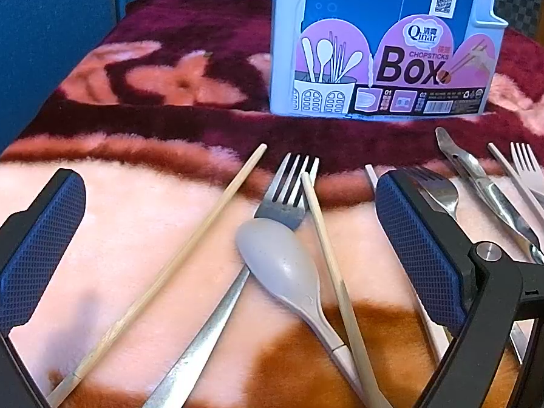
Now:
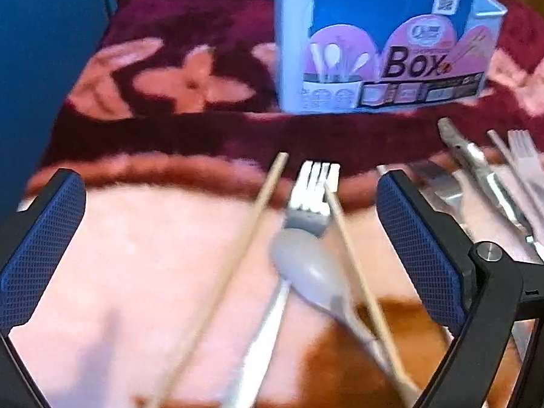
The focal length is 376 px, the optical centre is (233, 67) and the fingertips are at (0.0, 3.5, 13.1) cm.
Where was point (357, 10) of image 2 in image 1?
[351, 5]
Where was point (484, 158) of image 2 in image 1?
[483, 169]
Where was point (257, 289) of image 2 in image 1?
[215, 277]
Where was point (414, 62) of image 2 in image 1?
[411, 66]
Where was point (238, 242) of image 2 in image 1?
[200, 225]
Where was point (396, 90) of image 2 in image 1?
[391, 97]
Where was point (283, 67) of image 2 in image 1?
[274, 64]
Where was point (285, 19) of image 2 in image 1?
[278, 14]
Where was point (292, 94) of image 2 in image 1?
[283, 93]
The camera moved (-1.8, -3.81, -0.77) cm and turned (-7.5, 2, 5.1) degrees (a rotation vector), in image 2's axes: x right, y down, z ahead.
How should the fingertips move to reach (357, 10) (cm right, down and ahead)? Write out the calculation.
In image 1: (351, 5)
Lens distortion: small
Corrected for the turn = (351, 5) rotated by (7.5, -2, -5.1) degrees = (332, -56)
Disparity in y = -56 - 10 = -66 px
Pixels from centre = -56 - 67 = -123 px
Depth = (focal length · move down - pixels from centre · move ahead) / disparity = (376 · (-3.81) - (-123) · (-0.77)) / (-66) = (-1432.56 - 94.71) / (-66) = -1527.27 / (-66) = 23.1 cm
Right of the camera ≈ 8.0 cm
Down from the camera ≈ -3.7 cm
Offset = (right, down, depth) - fingertips = (8.0, -3.7, 23.1) - (0.0, 3.5, 13.1) = (8.0, -7.2, 10.0) cm
Between the fingers? no
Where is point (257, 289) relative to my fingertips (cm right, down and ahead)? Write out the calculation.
In image 1: (215, 277)
Lens distortion: too large to triangulate
Depth ≈ 16.0 cm
Right of the camera ≈ 1.2 cm
Down from the camera ≈ 10.8 cm
Offset = (right, down, depth) - fingertips = (1.2, 10.8, 16.0) - (0.0, 3.5, 13.1) = (1.2, 7.3, 2.9) cm
Between the fingers? no
